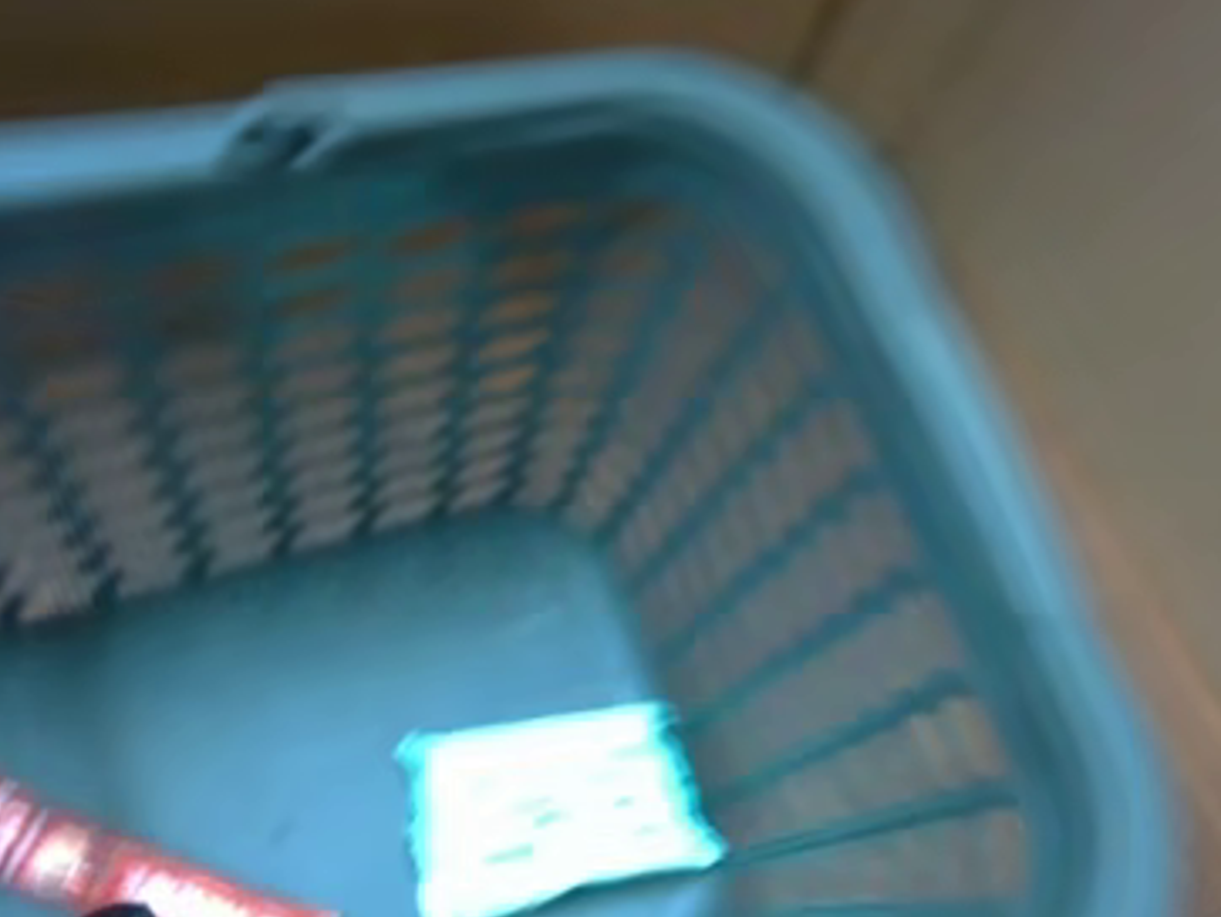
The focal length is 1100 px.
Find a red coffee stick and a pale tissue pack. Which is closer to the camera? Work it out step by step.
Red coffee stick: at (1, 841), depth: about 41.9 cm
Pale tissue pack: at (554, 810), depth: about 47.8 cm
Comparison: 41.9 < 47.8
Closer to the camera: red coffee stick
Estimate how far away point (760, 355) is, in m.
0.380
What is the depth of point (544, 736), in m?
0.495
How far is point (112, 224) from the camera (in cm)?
28.8
